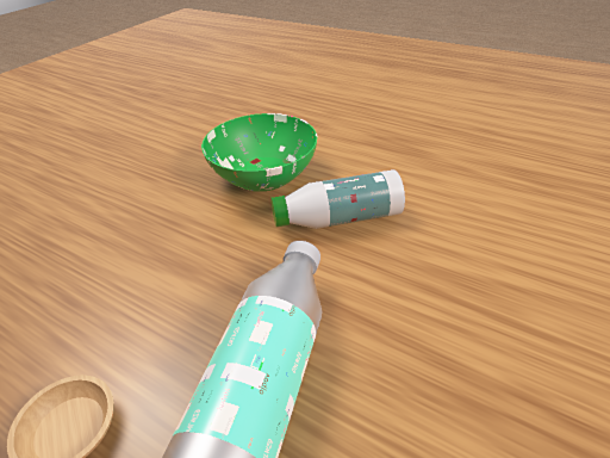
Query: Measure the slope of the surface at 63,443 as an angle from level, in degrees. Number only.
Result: 0
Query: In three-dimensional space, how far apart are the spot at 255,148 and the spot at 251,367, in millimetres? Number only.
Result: 347
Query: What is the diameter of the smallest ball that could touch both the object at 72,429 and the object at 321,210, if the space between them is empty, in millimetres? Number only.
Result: 197
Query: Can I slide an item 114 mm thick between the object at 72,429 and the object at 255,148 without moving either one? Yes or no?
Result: Yes
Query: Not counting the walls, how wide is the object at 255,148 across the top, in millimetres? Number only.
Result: 129
